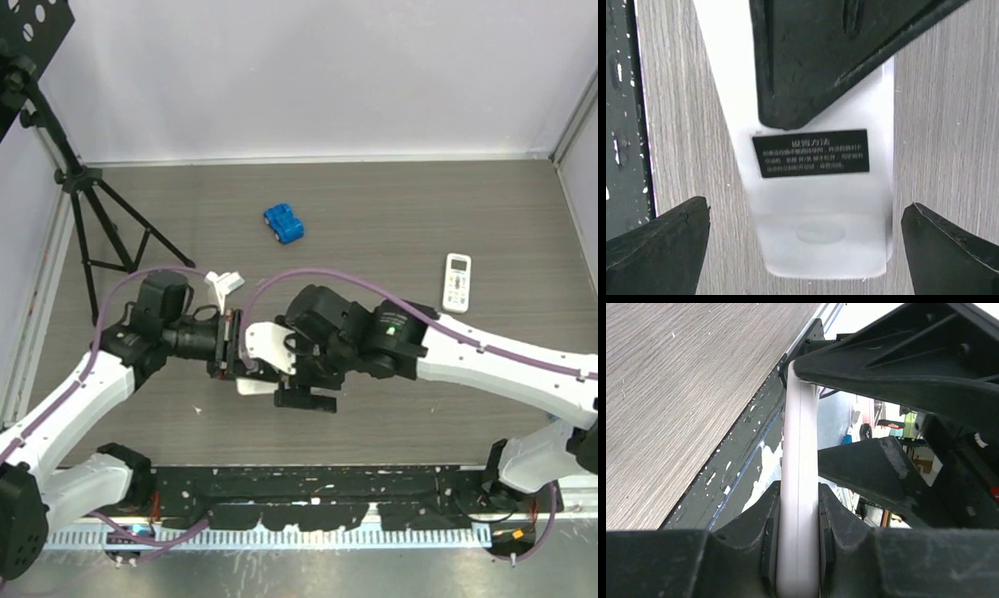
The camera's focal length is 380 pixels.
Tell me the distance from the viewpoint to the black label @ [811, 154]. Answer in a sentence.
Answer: I'd say 0.123 meters.
